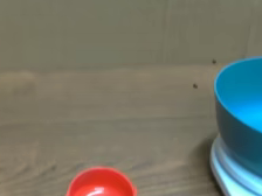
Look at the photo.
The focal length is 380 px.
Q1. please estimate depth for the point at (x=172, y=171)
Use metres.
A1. 0.442 m

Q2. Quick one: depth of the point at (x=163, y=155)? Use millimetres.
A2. 465 mm

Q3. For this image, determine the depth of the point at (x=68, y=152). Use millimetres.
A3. 462 mm

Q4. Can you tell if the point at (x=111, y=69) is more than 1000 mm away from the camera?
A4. No

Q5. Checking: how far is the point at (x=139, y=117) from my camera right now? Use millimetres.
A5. 532 mm

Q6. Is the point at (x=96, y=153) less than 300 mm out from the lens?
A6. No

